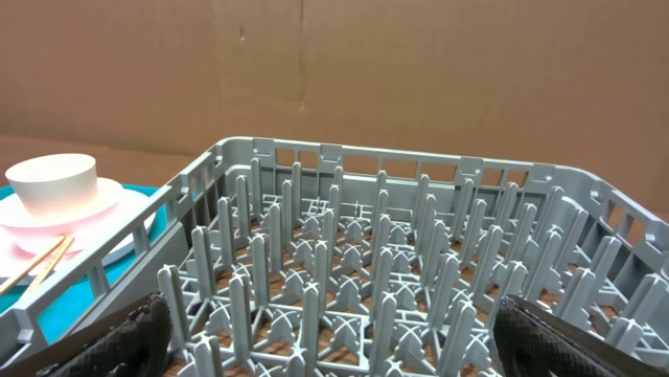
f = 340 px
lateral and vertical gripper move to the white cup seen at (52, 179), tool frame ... 11.2 inches to the left / 2.5 inches down.
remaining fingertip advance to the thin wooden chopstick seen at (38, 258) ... 7.5 inches.
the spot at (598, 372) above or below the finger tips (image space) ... Below.
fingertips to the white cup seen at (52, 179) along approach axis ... 9.5 inches.
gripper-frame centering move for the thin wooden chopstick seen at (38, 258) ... 11.2 inches to the left / 4.9 inches down.
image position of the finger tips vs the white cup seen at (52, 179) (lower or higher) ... Lower.
